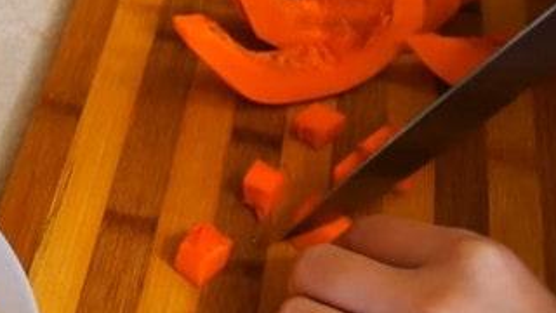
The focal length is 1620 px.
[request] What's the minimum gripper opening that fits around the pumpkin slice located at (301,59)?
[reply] Just about 2.5cm.
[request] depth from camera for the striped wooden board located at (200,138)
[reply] Roughly 73.0cm.
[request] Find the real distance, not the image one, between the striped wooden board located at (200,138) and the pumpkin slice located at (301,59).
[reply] I get 6.5cm.
